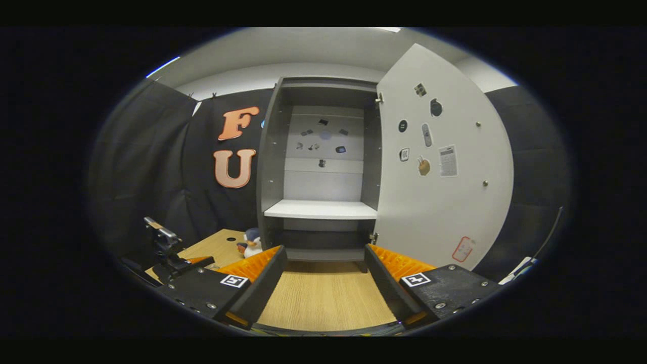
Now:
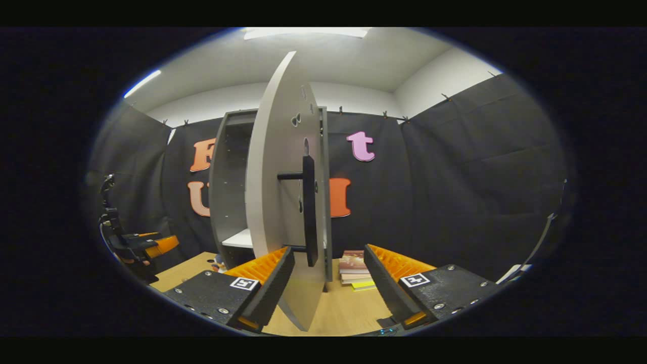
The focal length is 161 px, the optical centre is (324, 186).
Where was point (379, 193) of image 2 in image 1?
hidden
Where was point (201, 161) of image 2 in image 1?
[232, 130]
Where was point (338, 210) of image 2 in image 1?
hidden
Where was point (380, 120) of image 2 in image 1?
hidden
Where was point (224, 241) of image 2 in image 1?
[267, 211]
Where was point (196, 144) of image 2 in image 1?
[226, 114]
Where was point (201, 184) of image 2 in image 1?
[230, 153]
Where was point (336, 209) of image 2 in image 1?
hidden
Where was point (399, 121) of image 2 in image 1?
hidden
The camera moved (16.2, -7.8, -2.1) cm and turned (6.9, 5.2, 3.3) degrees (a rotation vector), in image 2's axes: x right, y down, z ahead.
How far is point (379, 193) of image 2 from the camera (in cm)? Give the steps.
Match in image 1: hidden, so can't triangulate
Estimated depth ≈ 103.2 cm
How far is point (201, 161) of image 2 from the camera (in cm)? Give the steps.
Match in image 1: (232, 130)
Lens distortion: too large to triangulate
Estimated depth ≈ 90.1 cm
